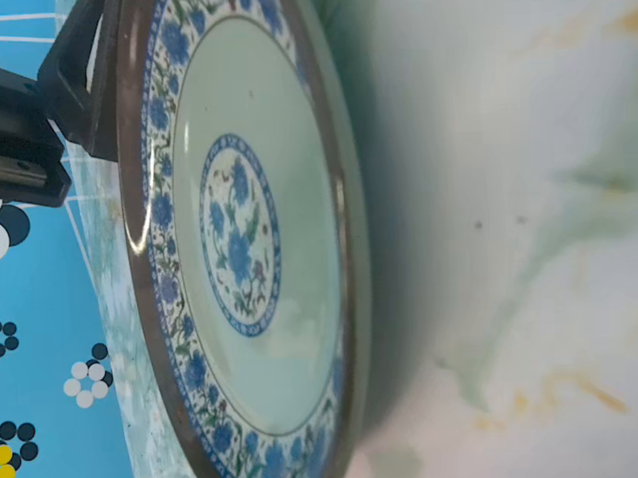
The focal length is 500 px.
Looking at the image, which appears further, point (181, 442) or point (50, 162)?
point (50, 162)

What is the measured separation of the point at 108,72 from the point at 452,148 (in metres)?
0.176

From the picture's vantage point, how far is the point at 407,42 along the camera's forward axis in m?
0.087

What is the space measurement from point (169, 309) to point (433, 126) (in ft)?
0.452

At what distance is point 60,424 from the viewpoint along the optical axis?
46.0 cm

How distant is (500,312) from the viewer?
7.8 cm

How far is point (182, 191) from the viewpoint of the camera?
7.06 inches

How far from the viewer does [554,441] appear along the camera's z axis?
7.3 centimetres

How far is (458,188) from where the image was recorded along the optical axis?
0.269ft

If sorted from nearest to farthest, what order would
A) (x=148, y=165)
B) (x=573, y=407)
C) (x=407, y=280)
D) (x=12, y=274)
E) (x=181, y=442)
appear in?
(x=573, y=407) < (x=407, y=280) < (x=181, y=442) < (x=148, y=165) < (x=12, y=274)

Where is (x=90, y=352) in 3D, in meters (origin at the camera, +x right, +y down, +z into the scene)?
(-0.250, 0.116, 0.500)

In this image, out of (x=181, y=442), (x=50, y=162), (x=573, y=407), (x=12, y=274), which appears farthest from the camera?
(x=12, y=274)

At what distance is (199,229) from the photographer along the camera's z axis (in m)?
0.170

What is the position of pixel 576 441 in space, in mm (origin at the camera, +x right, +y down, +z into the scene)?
(32, 25, 70)

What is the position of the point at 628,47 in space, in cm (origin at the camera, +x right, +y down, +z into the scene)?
(3.1, -1.8, 6.2)

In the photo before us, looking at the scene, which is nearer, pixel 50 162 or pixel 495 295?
pixel 495 295

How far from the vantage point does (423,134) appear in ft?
0.283

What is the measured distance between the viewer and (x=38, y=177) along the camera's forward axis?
0.204 m

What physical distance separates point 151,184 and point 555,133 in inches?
6.09

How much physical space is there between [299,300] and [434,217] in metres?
0.045

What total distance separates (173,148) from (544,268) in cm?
13.8

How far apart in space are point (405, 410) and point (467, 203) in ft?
0.127

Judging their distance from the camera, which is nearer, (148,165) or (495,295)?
(495,295)
